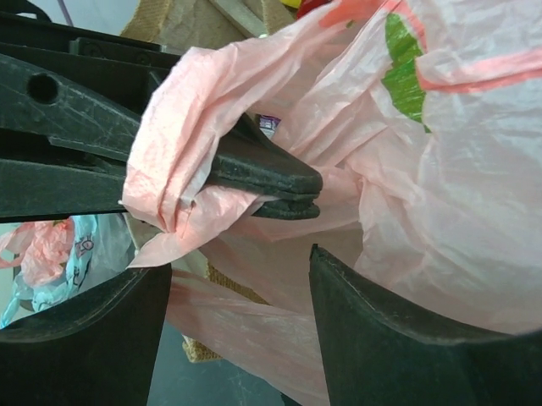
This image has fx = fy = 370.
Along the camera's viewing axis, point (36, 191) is 105 mm out.
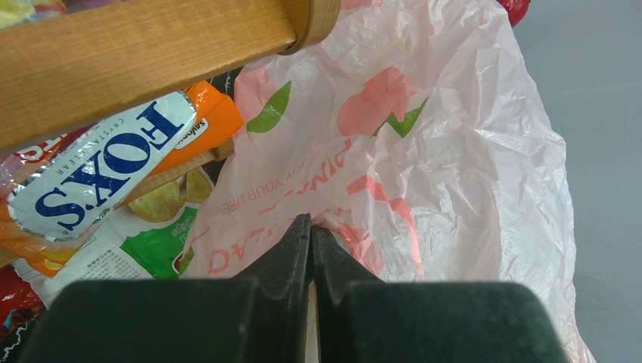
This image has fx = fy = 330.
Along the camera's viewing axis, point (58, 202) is 148 mm out.
